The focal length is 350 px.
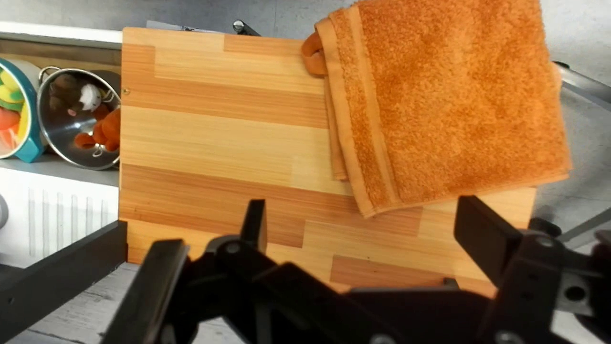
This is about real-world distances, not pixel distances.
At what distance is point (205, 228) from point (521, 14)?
33.7 centimetres

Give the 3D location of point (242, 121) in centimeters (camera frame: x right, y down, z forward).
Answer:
(-6.0, -4.9, 33.8)

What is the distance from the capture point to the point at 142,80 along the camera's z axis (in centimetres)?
35.0

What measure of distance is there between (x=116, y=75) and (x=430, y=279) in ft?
1.393

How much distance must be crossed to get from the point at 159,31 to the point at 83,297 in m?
0.259

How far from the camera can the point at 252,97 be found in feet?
1.092

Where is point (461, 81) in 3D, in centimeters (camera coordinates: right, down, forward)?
(12.7, -7.3, 28.3)

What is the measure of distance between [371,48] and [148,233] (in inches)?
11.54

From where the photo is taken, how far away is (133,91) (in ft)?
1.161

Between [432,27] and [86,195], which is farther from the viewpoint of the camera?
[86,195]

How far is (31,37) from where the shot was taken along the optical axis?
415 millimetres

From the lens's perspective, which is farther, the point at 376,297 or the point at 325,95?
the point at 325,95

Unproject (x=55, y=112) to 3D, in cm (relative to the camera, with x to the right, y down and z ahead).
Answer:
(-29.9, -7.2, 42.1)

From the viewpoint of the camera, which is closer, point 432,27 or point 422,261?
point 432,27

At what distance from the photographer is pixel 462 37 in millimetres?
277

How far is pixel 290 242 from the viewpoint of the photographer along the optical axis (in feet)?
1.140

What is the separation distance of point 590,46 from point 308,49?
0.821m

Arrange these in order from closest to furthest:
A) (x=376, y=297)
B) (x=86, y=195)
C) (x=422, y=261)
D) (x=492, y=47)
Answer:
(x=376, y=297), (x=492, y=47), (x=422, y=261), (x=86, y=195)

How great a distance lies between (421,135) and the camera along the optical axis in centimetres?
29.6

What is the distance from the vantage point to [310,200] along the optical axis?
337mm

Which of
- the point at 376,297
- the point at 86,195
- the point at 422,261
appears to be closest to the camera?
the point at 376,297

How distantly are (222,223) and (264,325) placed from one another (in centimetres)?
28.0

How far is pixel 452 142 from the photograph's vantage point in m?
0.291
